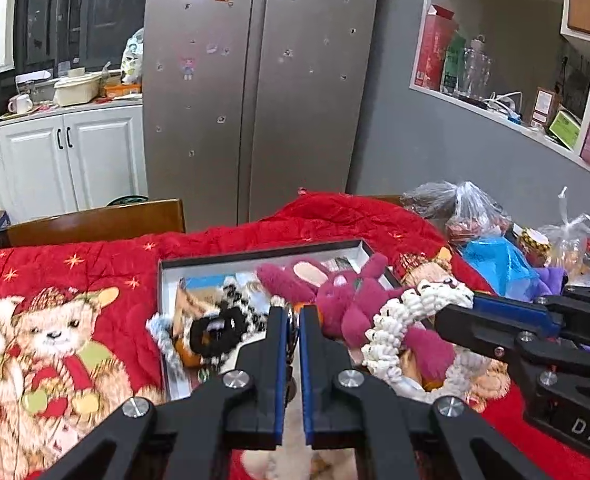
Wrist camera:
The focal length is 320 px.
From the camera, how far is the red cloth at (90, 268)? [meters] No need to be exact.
0.42 meters or so.
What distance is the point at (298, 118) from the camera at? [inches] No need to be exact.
The depth is 50 inches.
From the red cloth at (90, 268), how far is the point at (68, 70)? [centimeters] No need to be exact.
I'd say 161 centimeters.
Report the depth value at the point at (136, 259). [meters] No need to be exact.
It's roughly 0.46 meters from the lens.
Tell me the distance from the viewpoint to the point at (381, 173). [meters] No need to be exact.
I'd estimate 1.34 meters.
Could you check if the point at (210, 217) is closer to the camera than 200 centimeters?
Yes.
